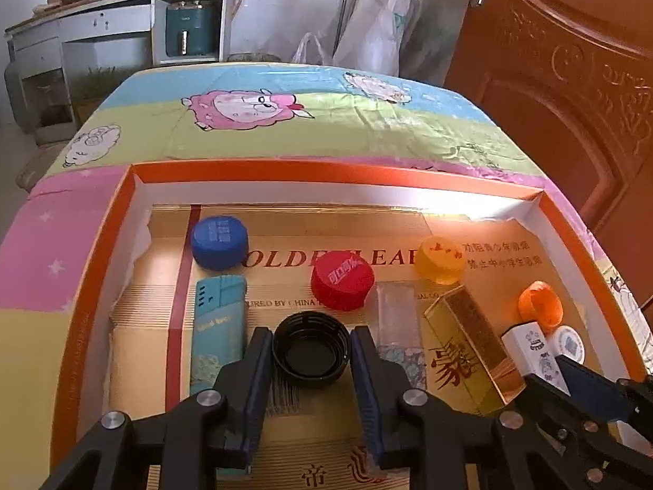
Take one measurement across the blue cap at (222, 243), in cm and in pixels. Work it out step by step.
Physical size ≈ 2.9 cm
Opposite edges: (190, 245), (248, 242)
Size in the image = √((248 − 190)² + (245 − 242)²) = 58 px
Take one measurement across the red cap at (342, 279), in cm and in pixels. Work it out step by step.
Physical size ≈ 3.0 cm
Opposite edges: (337, 310), (348, 250)
Size in the image = √((348 − 337)² + (310 − 250)²) = 61 px
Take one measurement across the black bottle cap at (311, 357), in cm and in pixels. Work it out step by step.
Physical size ≈ 3.1 cm
Opposite edges: (311, 310), (311, 388)
Size in the image = 388 − 310 = 78 px
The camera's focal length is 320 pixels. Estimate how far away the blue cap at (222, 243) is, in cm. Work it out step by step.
Depth = focal length × physical size ÷ size in the image = 320 × 2.9 ÷ 58 = 16.0 cm
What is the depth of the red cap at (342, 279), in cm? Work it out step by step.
Depth = focal length × physical size ÷ size in the image = 320 × 3.0 ÷ 61 = 15.7 cm
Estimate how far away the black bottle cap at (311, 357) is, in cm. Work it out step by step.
Depth = focal length × physical size ÷ size in the image = 320 × 3.1 ÷ 78 = 12.7 cm
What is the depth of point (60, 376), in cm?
8.1
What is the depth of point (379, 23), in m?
1.02
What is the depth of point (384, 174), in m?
0.19
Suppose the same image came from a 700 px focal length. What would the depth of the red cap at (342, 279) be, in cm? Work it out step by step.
Depth = focal length × physical size ÷ size in the image = 700 × 3.0 ÷ 61 = 34.4 cm
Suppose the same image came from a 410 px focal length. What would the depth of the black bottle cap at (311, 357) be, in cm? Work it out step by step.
Depth = focal length × physical size ÷ size in the image = 410 × 3.1 ÷ 78 = 16.3 cm
